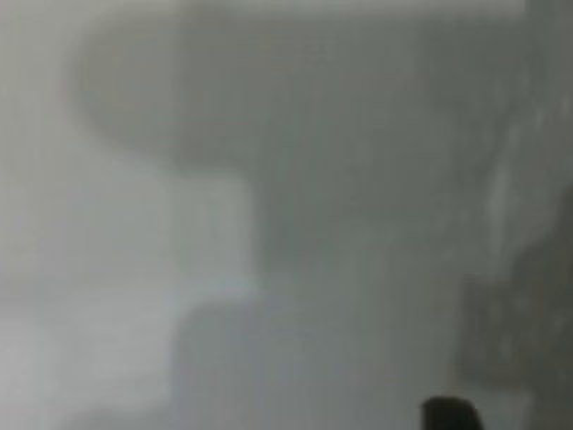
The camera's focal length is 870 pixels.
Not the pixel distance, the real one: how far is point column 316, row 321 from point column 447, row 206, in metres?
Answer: 0.037 metres.
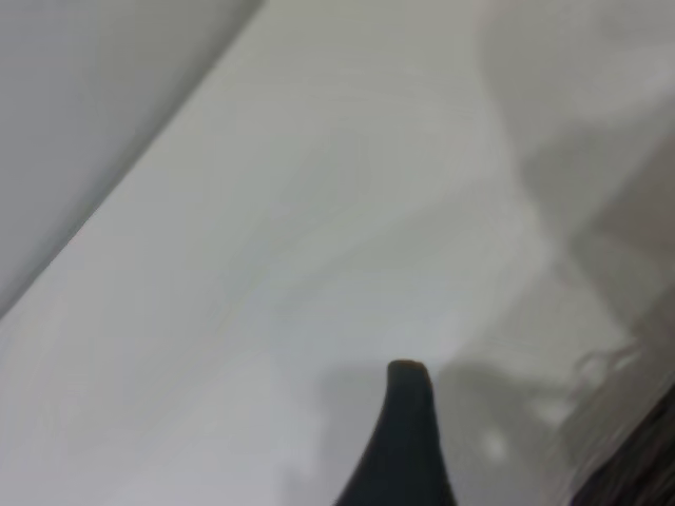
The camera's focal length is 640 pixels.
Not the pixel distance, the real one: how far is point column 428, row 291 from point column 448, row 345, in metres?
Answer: 0.032 metres.
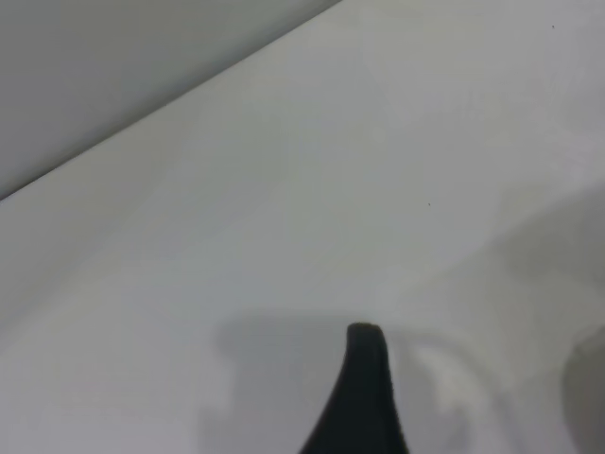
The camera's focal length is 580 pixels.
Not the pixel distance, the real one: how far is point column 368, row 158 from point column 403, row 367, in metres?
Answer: 0.141 metres.
